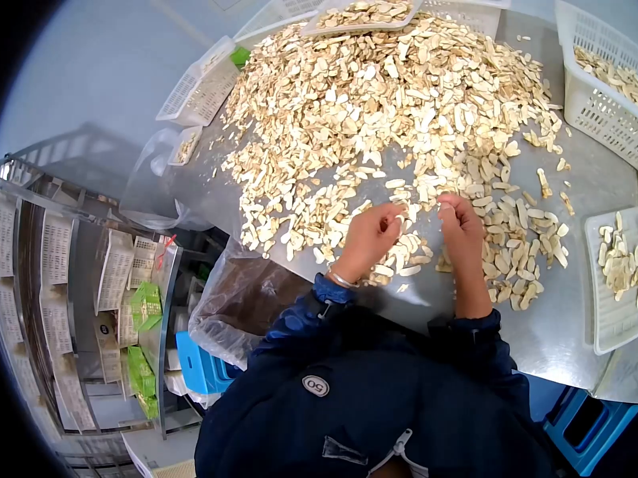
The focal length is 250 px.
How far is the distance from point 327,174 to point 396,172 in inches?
6.55

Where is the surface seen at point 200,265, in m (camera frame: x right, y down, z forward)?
(-1.099, 0.237, 2.052)

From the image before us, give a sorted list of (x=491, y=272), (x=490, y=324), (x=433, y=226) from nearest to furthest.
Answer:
(x=490, y=324) → (x=491, y=272) → (x=433, y=226)

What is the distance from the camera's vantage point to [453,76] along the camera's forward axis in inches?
13.65

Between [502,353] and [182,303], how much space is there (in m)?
2.088

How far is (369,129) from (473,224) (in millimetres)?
339

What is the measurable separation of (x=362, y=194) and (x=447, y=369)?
372mm

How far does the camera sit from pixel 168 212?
4.839 ft

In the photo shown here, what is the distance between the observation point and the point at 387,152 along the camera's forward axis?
1.620 feet

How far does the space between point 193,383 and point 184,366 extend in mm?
120

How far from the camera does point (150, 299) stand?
3.682 ft

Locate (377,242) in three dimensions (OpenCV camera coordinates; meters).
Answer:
(0.089, 0.006, 0.367)

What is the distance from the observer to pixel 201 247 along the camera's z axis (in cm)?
228.7

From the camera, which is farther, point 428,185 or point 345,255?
point 428,185

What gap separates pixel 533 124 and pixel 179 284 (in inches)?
89.61

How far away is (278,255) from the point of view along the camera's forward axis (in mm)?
587

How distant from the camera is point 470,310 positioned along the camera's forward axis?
0.293 meters

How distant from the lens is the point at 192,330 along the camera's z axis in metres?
0.728

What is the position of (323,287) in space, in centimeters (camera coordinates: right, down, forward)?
(0.5, 7.4, 37.0)

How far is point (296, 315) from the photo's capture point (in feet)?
1.244

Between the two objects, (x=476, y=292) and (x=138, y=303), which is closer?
(x=476, y=292)

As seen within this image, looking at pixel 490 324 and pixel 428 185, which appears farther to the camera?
pixel 428 185

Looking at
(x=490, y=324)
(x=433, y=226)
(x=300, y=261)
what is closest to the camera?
(x=490, y=324)
